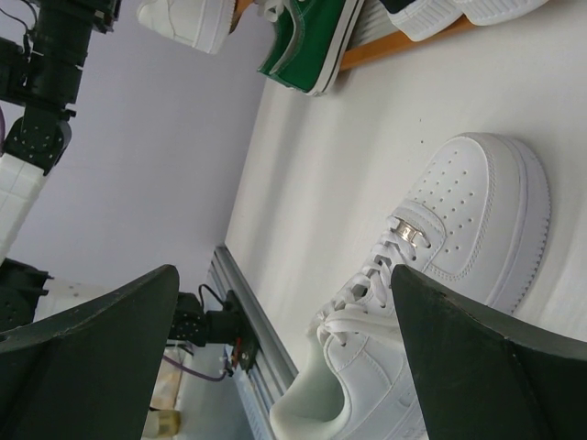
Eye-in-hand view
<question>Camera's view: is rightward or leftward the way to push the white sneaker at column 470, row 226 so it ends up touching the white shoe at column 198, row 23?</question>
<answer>leftward</answer>
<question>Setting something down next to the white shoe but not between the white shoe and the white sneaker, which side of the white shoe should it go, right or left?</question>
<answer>left</answer>
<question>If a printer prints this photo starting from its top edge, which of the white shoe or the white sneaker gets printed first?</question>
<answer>the white shoe</answer>
